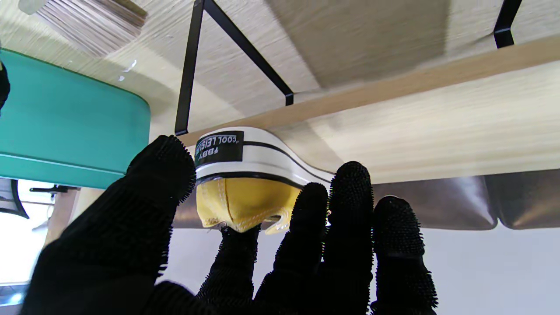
Say which is more distant from the camera: the spot at pixel (127, 13) or the spot at pixel (409, 64).
A) the spot at pixel (409, 64)
B) the spot at pixel (127, 13)

A

Say which is more distant from the camera: the spot at pixel (93, 177) or the spot at pixel (475, 242).
A) the spot at pixel (475, 242)
B) the spot at pixel (93, 177)

B

Say which is more distant from the camera: the spot at pixel (57, 124) or the spot at pixel (475, 250).
A) the spot at pixel (57, 124)
B) the spot at pixel (475, 250)

A

depth from camera for the spot at pixel (440, 247)
A) 28.1cm
B) 14.5cm

A

